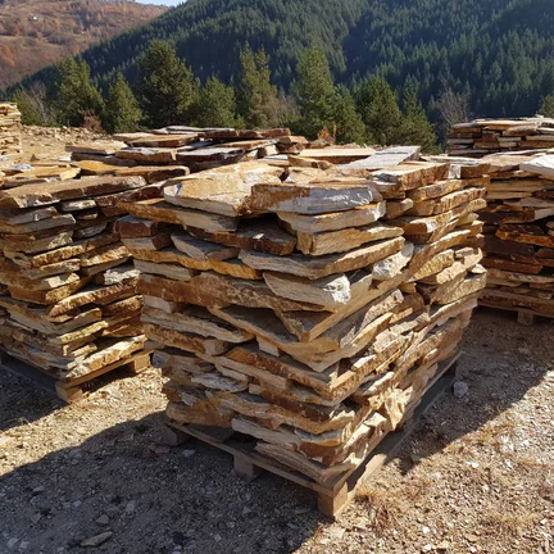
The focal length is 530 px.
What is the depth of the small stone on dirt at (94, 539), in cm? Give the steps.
Endpoints: (80, 546), (112, 532)
Physical span ≈ 22.1 cm
Span in the image = √((112 − 80)² + (546 − 532)²) = 35 px
Depth = focal length × physical span ÷ span in the image = 530 × 22.1 ÷ 35 = 334.7 cm
